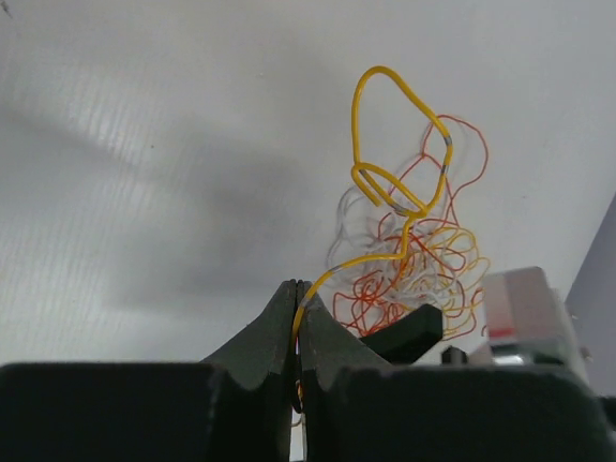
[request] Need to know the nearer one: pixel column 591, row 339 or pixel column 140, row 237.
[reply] pixel column 140, row 237
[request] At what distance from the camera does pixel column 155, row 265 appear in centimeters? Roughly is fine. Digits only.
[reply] 26
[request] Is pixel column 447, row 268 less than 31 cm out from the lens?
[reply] Nope
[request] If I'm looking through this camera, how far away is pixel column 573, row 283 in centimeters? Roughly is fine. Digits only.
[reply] 74
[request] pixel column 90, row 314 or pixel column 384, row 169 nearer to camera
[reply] pixel column 90, row 314
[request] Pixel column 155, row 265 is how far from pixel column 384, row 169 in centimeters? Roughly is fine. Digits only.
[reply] 20
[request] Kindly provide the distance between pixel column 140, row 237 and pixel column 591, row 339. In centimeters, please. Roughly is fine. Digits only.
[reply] 76
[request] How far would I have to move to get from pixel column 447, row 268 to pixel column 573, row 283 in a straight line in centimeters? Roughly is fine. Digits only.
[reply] 44
